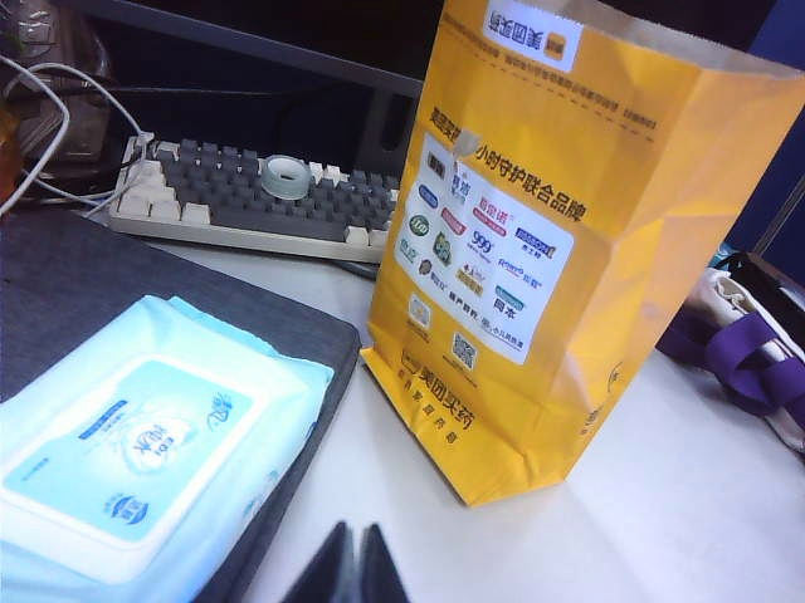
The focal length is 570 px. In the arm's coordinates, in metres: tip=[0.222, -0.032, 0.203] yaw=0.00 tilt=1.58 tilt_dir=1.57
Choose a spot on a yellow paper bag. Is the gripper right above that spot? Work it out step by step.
Yellow paper bag: at (569, 231)
Where the gripper would land: below the picture
Offset right in the picture ~ 0.081 m
Offset up in the picture ~ 0.182 m
Picture right, in the arm's axes = (cos(yaw), sin(yaw)) = (cos(0.00), sin(0.00)) = (1.000, 0.000)
Picture up, in the arm's axes = (-sin(yaw), cos(yaw)) = (0.000, 1.000)
Move = offset right * picture right + offset up * picture up = 0.081 * (1.000, 0.000) + 0.182 * (0.000, 1.000) = (0.081, 0.182) m
Target = tip + move = (0.222, -0.032) + (0.081, 0.182) = (0.303, 0.150) m
Distance to move = sqrt(0.081**2 + 0.182**2) = 0.199 m
Lined up (within 0.02 m)? 0.199 >= 0.02, so no
